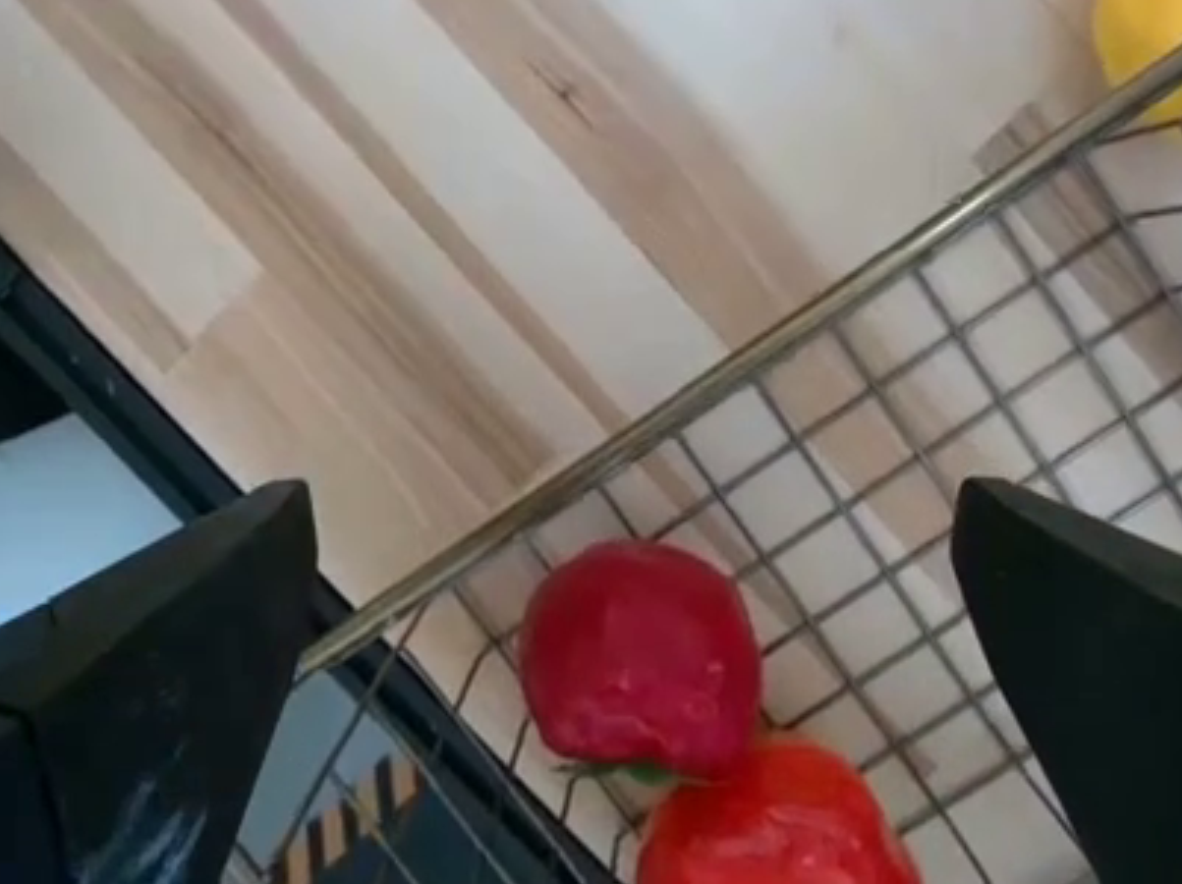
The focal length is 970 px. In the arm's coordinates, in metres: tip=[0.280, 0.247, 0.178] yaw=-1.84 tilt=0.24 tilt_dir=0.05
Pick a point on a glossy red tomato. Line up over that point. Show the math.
Glossy red tomato: pixel (782, 826)
Going straight down, the gripper lands at: (635, 425)
Error right in the picture ≈ 0.041 m
Error up in the picture ≈ -0.117 m
Picture right, in the arm's axes = (cos(yaw), sin(yaw)) = (cos(-1.84), sin(-1.84)) = (-0.266, -0.964)
Picture up, in the arm's axes = (-sin(yaw), cos(yaw)) = (0.964, -0.266)
Move = error right · picture right + error up · picture up = 0.041 · (-0.266, -0.964) + (-0.117) · (0.964, -0.266) = (-0.124, -0.008) m
Goal = tip + move = (0.280, 0.247) + (-0.124, -0.008) = (0.156, 0.239) m
Length of the move = √((-0.124)² + (-0.008)²) = 0.124 m
Lined up before the move (within 0.02 m)? 0.124 ≥ 0.02, so no
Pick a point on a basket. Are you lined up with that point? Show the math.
Basket: pixel (1156, 337)
Going straight down, the gripper lands at: (635, 425)
Error right in the picture ≈ 0.154 m
Error up in the picture ≈ 0.003 m
Picture right, in the arm's axes = (cos(yaw), sin(yaw)) = (cos(-1.84), sin(-1.84)) = (-0.266, -0.964)
Picture up, in the arm's axes = (-sin(yaw), cos(yaw)) = (0.964, -0.266)
Move = error right · picture right + error up · picture up = 0.154 · (-0.266, -0.964) + 0.003 · (0.964, -0.266) = (-0.038, -0.149) m
Goal = tip + move = (0.280, 0.247) + (-0.038, -0.149) = (0.242, 0.098) m
Length of the move = √((-0.038)² + (-0.149)²) = 0.154 m
Lined up (within 0.02 m)? 0.154 ≥ 0.02, so no
